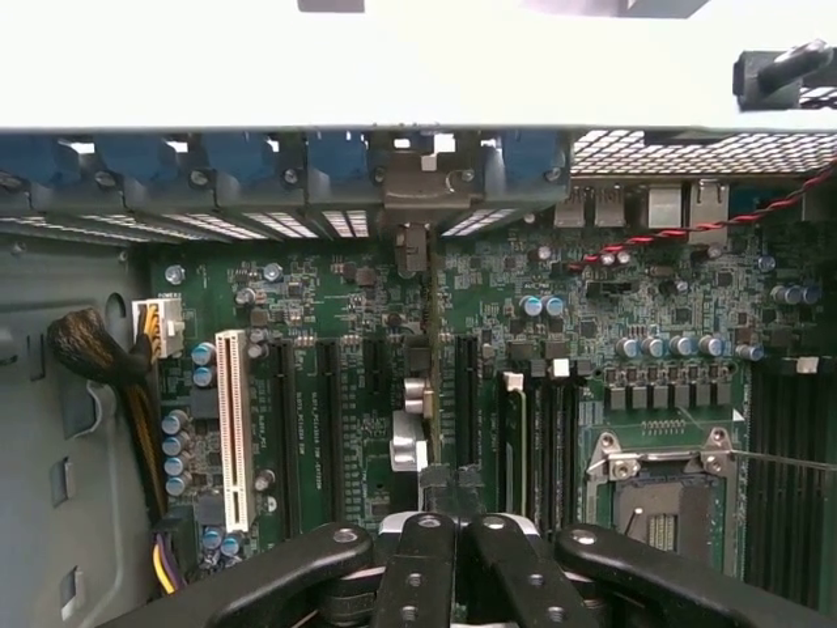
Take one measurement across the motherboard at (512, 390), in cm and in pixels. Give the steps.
True span ≈ 27.6 cm
Edges: (159, 389), (752, 392)
Apparent span = √((752 − 159)² + (392 − 389)²) = 593 px
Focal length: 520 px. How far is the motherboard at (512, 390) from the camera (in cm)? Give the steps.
Depth = focal length × true span / apparent span = 520 × 27.6 / 593 = 24.2 cm
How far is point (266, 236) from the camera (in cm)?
20.0
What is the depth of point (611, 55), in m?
0.08
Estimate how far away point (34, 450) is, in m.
0.15
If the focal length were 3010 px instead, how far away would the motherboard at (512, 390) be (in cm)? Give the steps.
Depth = focal length × true span / apparent span = 3010 × 27.6 / 593 = 140.1 cm
